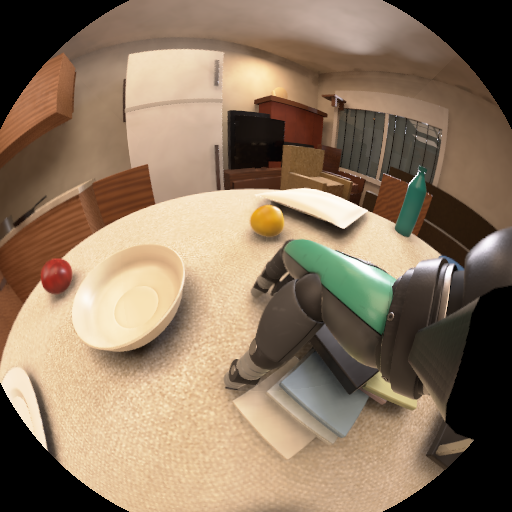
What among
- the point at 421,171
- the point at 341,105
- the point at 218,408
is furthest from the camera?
the point at 341,105

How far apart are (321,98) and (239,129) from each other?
7.142 feet

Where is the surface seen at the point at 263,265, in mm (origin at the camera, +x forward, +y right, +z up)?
(312, 14, -17)

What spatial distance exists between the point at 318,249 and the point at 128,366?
0.255 metres

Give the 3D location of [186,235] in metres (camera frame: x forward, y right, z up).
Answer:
(0.393, -0.169, 0.050)

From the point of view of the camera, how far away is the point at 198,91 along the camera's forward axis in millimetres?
933

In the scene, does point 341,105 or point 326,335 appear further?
point 341,105

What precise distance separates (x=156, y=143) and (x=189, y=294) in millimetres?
1448

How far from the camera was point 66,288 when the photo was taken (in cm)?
21.3

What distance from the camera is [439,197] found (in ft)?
3.922

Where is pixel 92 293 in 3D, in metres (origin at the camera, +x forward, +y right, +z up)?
(0.191, -0.275, -0.063)

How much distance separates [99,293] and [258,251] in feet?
1.041

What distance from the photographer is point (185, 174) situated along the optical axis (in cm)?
134.5

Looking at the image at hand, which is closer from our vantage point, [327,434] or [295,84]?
[327,434]

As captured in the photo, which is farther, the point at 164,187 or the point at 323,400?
the point at 164,187

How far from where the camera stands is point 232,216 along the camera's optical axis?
0.476 meters

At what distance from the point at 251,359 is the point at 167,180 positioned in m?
1.585

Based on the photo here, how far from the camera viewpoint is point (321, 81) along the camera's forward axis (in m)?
1.931

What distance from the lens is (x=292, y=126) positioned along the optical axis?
204.4 centimetres

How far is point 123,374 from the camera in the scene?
0.135m

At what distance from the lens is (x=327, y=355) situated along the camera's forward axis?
0.141m

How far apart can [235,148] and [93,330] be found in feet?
7.236

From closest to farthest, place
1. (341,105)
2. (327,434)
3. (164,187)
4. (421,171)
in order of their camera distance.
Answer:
1. (327,434)
2. (421,171)
3. (164,187)
4. (341,105)
